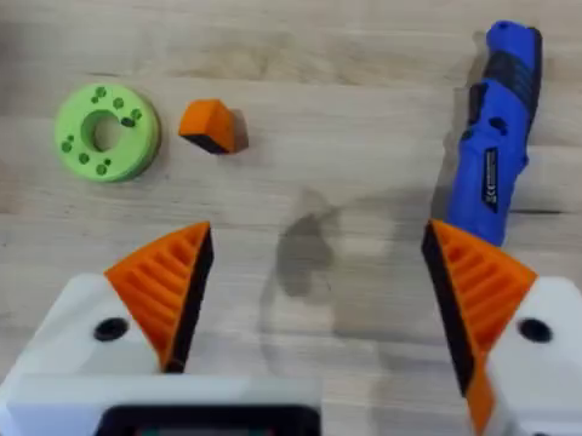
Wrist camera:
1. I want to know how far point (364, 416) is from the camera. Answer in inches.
Roughly 15.3 inches from the viewpoint.
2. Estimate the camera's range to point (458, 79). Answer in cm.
Its depth is about 38.4 centimetres.
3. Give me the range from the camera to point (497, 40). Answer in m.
I'd say 0.352 metres.
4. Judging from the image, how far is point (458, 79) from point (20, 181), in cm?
About 41.3 centimetres apart.
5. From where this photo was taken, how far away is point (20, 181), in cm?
That's 42.6 centimetres.
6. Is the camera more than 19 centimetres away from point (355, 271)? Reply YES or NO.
YES
